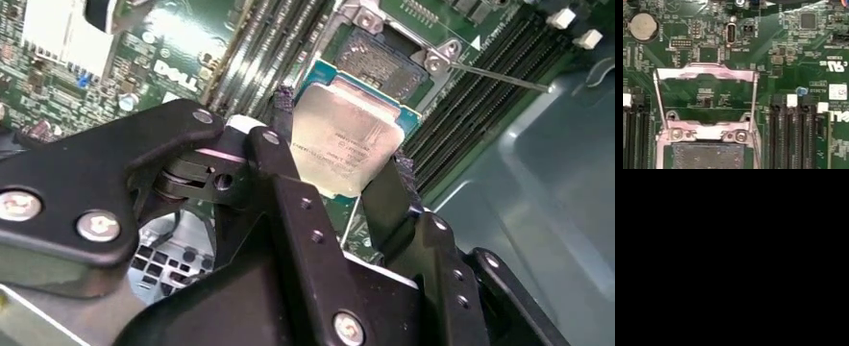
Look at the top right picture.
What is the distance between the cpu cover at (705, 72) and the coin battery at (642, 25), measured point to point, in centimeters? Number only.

5.7

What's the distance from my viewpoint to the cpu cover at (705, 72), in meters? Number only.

0.242

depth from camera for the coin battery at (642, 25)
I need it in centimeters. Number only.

23.8

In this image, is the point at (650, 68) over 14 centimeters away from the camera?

Yep.

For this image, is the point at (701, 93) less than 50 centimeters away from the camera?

Yep.

